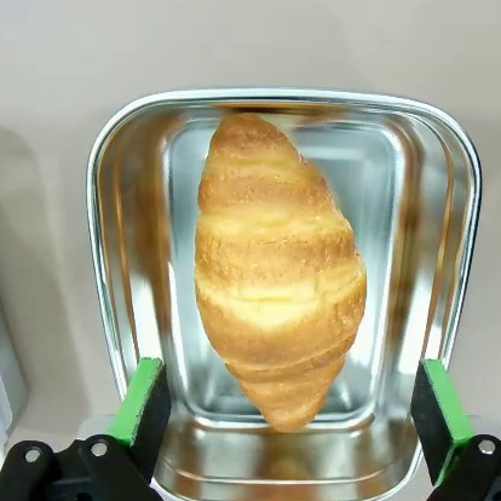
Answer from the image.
Choose which is wider in reality, the bread or the container near <398, 161>.
Options: the bread | the container

the container

which direction does the bread need to be dragged to reach the container near <398, 161>, right or left?
Options: left | right

right

To put the container near <398, 161> at the bread, which way in the frame must it move? Answer with up or down.
Options: down | up

down

